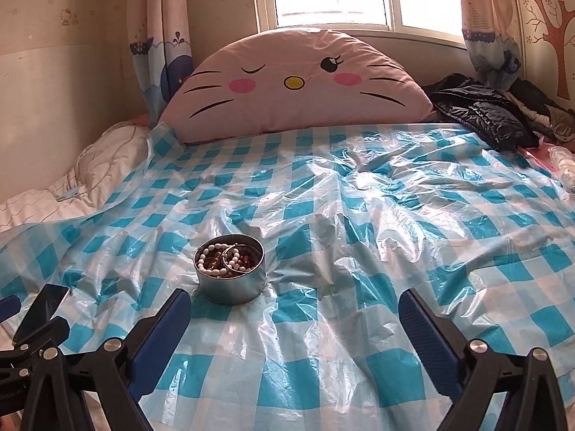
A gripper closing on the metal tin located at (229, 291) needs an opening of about 9.0 centimetres.
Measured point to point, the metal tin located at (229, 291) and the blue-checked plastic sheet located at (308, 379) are 15.4 centimetres apart.
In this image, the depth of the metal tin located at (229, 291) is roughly 31.0 centimetres.
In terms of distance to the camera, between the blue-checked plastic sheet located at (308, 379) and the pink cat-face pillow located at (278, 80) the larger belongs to the pink cat-face pillow.
